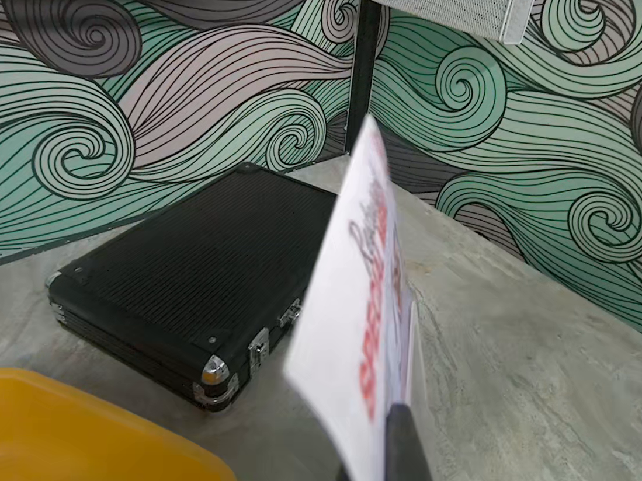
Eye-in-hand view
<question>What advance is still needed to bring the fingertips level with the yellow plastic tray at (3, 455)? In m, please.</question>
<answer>It's 0.120 m.</answer>
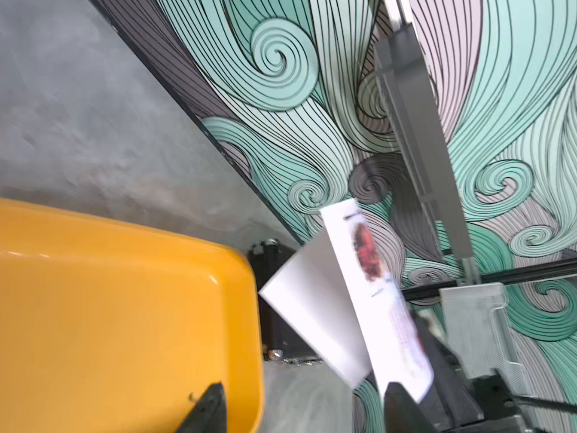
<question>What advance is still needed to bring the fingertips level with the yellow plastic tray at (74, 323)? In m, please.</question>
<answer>It's 0.169 m.</answer>
